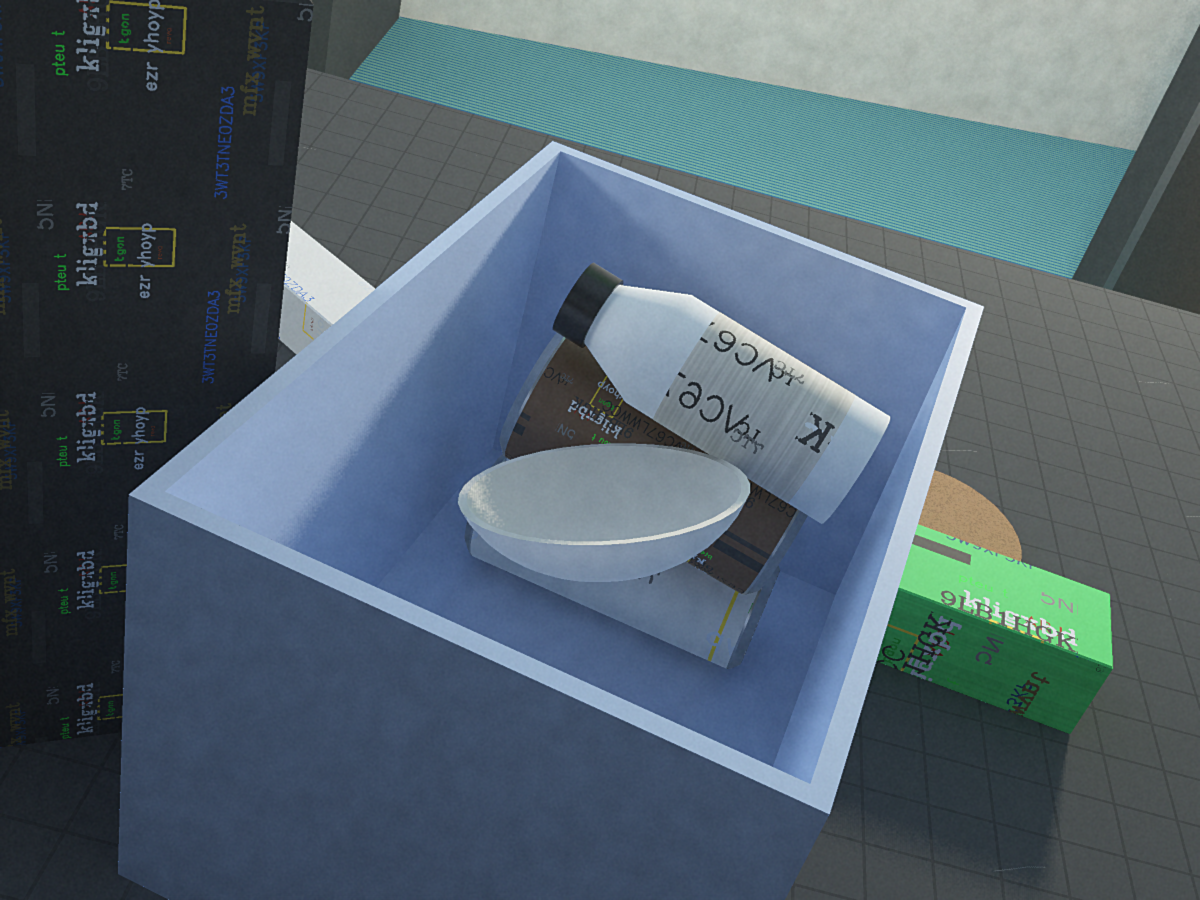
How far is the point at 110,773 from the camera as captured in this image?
49.3cm

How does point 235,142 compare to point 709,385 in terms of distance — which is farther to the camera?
point 709,385

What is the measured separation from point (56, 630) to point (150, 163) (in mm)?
180

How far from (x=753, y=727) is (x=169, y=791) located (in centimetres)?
25.3

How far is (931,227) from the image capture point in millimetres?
3205

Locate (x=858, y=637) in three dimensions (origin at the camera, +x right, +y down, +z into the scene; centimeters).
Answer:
(7.3, 5.3, 38.4)

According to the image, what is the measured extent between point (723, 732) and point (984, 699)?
0.137 m

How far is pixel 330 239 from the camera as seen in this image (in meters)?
0.825

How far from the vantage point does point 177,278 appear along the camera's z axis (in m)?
0.395

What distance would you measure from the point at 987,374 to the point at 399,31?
9.271 feet

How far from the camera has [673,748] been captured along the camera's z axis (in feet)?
1.109

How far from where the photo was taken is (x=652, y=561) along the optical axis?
442 millimetres

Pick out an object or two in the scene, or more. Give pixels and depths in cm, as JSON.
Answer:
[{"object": "bowl", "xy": [604, 508], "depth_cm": 51.5}]

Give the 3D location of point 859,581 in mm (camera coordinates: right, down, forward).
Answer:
(96, 49, 501)

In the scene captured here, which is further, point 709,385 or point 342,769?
point 709,385

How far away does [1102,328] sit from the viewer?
972mm

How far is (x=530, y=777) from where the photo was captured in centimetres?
36.2

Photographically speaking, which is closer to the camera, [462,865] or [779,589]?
[462,865]
